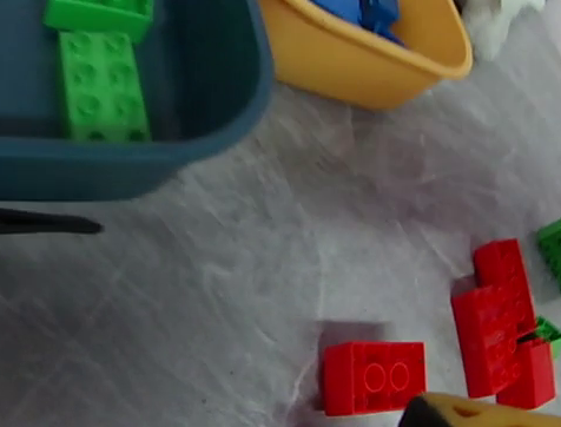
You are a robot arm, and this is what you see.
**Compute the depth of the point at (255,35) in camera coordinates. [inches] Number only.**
7.0

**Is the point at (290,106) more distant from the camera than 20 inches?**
no

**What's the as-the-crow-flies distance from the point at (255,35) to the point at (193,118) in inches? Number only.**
2.0

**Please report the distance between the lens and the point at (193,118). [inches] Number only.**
8.3

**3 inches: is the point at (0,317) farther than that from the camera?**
yes

